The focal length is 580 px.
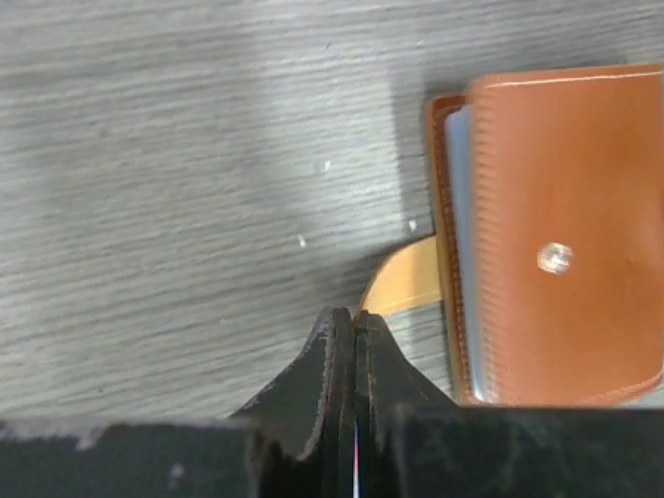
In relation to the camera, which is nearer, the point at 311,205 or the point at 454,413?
the point at 454,413

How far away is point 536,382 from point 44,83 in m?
0.153

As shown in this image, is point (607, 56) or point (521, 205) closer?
point (521, 205)

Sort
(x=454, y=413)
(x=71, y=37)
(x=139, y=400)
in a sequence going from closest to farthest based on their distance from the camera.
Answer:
1. (x=454, y=413)
2. (x=71, y=37)
3. (x=139, y=400)

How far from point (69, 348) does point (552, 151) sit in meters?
0.142

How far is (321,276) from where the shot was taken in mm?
174

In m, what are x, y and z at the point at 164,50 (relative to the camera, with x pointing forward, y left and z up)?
(0.153, 0.043, 0.051)

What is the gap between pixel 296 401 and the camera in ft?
0.291

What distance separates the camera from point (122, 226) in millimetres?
159

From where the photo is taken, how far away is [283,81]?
16.1cm

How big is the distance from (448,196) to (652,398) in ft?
0.404

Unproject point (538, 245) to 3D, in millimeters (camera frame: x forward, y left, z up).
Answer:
(157, -57, 1)

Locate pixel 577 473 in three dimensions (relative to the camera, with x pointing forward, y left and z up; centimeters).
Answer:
(3.1, -1.4, -1.3)

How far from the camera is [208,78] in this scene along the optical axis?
0.156 metres

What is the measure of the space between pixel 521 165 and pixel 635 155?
1.48 inches

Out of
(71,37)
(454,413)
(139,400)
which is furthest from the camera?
(139,400)

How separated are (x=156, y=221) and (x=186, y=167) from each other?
0.055ft

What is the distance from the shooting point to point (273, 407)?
8.6 centimetres

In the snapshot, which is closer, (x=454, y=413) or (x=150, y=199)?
(x=454, y=413)

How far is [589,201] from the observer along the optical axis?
159 mm

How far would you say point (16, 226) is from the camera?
15.3 centimetres

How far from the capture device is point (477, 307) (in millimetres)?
162
